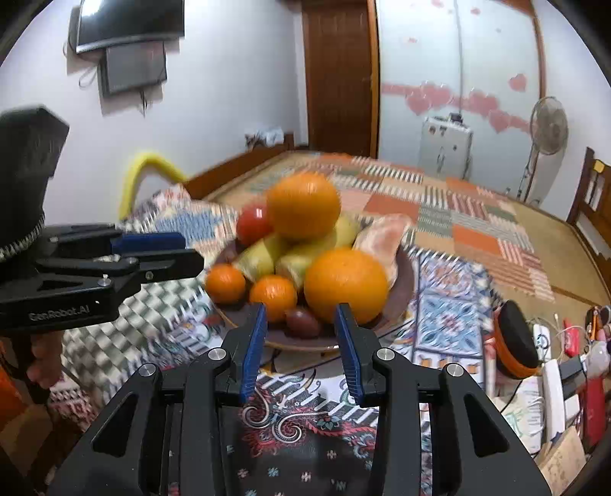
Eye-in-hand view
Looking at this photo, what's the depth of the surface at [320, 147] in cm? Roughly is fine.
I'd say 271cm.
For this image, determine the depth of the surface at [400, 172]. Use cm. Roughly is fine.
Depth: 103cm.
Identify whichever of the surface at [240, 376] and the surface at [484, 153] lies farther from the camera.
It's the surface at [484, 153].
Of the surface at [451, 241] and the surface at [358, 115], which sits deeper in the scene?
The surface at [358, 115], I'd say.
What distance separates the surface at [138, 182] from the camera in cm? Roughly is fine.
It's roughly 108cm from the lens.
